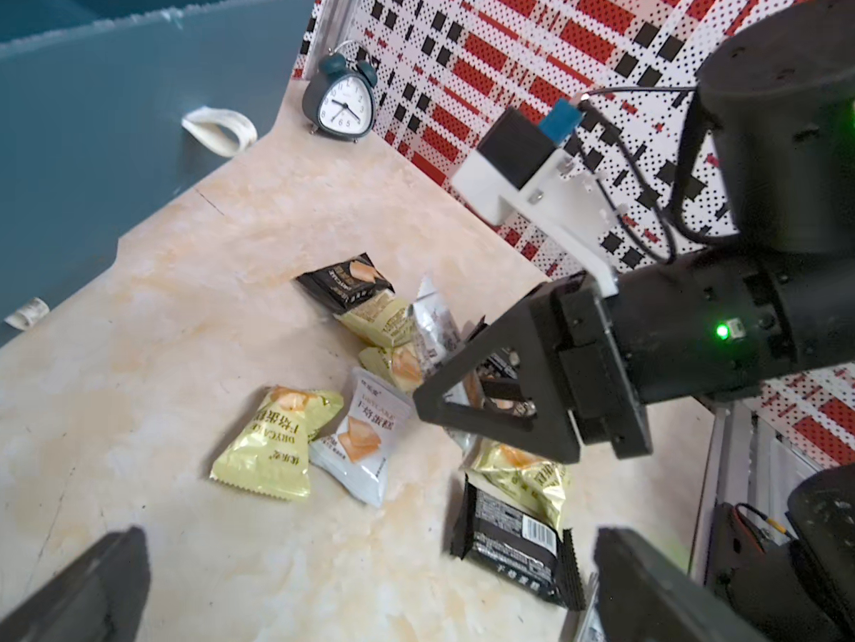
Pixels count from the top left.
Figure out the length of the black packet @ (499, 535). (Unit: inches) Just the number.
3

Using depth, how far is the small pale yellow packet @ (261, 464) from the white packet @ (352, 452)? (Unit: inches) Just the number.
2

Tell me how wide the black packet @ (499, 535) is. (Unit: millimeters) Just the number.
44

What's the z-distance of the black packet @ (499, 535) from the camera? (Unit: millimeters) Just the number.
307

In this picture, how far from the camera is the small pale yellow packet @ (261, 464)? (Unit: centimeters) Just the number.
27

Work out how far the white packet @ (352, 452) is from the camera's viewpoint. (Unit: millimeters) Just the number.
302

